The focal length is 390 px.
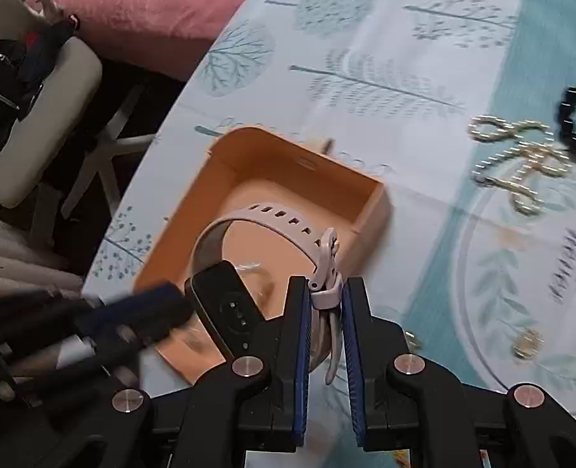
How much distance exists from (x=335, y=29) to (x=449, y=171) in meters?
0.184

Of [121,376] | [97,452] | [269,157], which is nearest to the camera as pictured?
[97,452]

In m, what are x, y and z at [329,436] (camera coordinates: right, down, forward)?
(0.026, 0.145, 0.248)

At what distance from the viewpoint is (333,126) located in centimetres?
30.8

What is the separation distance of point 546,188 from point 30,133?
1101 mm

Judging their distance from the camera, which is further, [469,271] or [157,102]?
[157,102]

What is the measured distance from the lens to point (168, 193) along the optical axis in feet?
1.154

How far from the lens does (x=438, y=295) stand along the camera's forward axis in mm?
247

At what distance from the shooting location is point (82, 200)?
1.298 metres

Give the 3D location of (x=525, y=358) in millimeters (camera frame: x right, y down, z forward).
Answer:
(154, 87, 213)

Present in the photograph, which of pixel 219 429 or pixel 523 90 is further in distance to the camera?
pixel 523 90

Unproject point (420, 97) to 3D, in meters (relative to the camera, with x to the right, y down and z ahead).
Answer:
(0.107, -0.110, 0.287)

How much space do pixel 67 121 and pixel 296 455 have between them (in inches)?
36.05

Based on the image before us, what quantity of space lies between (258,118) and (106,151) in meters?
1.054

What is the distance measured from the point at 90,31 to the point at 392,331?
1.169m

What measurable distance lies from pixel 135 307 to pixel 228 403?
123mm

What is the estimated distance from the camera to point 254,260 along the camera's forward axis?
301 mm

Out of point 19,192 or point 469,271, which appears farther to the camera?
point 19,192

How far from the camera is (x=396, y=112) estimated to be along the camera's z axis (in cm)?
29.1

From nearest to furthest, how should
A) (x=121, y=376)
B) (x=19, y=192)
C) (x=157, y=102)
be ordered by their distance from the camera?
(x=121, y=376), (x=19, y=192), (x=157, y=102)

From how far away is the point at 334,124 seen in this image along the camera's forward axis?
30.9 cm

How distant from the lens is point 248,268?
30.0 cm

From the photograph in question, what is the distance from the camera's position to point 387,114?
0.964 ft
